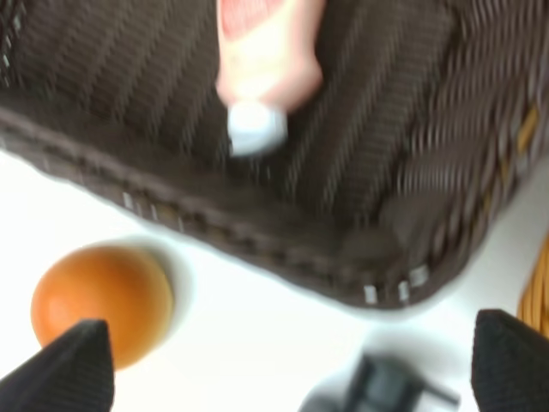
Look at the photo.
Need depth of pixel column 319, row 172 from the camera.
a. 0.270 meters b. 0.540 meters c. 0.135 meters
a
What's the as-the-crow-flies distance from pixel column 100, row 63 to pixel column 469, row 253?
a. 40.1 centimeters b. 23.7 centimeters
b
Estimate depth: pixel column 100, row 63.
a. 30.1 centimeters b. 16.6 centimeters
a
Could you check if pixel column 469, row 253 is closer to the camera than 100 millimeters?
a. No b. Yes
a
